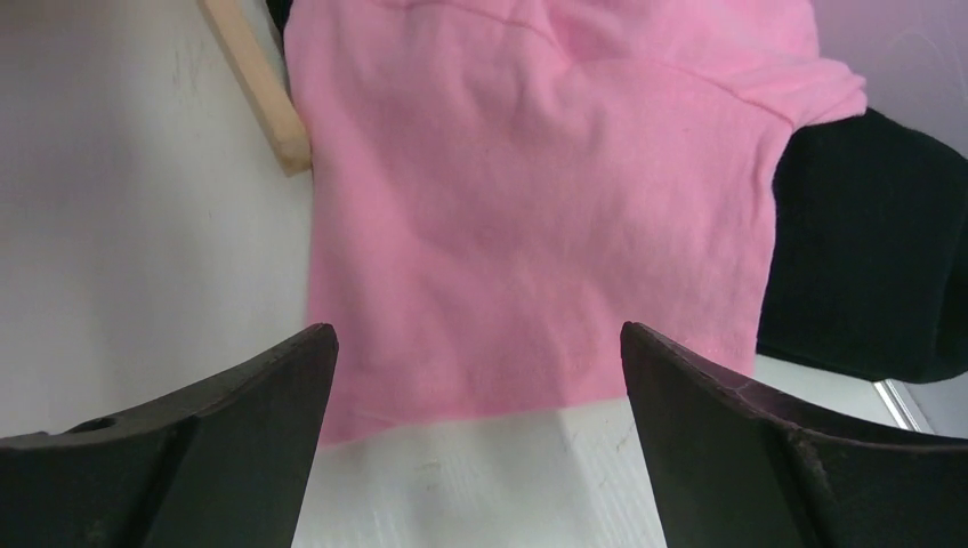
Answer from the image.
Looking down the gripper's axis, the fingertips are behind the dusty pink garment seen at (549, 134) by 8 centimetres.
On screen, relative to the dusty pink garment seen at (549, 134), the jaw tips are lower.
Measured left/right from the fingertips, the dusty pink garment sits 3 centimetres to the right.
